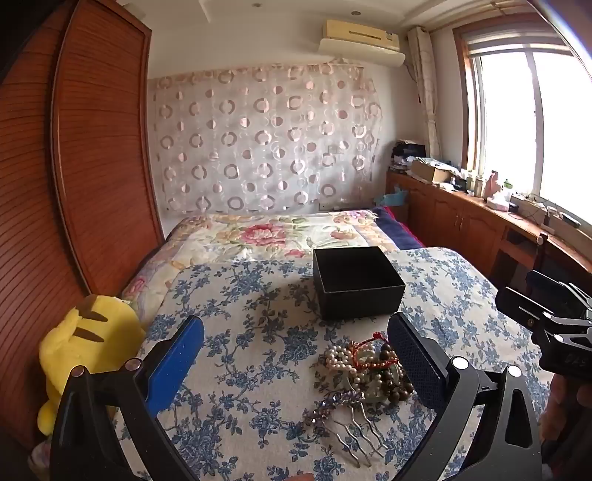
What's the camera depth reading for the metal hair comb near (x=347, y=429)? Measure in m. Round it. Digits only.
0.2
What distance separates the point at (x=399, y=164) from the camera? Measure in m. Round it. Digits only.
2.0
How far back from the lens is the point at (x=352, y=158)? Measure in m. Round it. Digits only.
2.1
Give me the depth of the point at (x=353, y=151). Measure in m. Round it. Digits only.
2.1
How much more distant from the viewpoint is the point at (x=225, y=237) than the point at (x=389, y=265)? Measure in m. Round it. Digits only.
0.9
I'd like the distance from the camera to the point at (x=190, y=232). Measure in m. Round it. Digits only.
1.3
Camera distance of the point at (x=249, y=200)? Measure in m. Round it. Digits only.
2.2
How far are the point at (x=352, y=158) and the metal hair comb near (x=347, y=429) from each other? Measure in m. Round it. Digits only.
2.3
